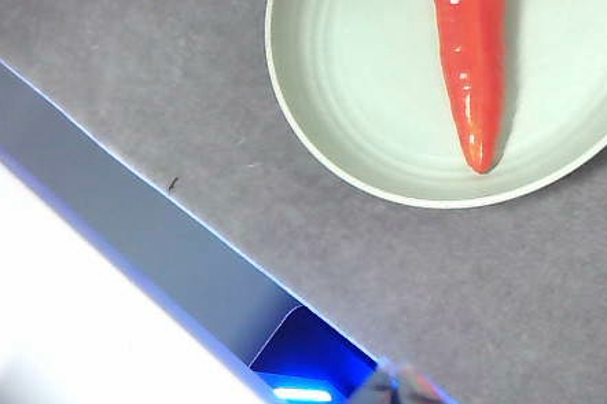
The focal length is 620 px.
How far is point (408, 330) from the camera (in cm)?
30.2
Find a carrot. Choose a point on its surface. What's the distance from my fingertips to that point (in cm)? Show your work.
Where the fingertips would meet: at (394, 381), depth: about 13.4 cm
Carrot: at (474, 46), depth: about 28.9 cm
Ahead = object depth - fingertip depth = 28.9 - 13.4 = 15.5 cm
Right of the fingertips: about 3.7 cm
Down from the fingertips: about -12.7 cm
Straight-line distance = sqrt(ahead^2 + right^2 + down^2) = sqrt(15.5^2 + 3.7^2 + (-12.7)^2) = 20.4 cm
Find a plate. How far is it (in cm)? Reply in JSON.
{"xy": [359, 57], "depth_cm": 32.6}
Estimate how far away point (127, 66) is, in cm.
36.5
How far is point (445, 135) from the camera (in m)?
0.306
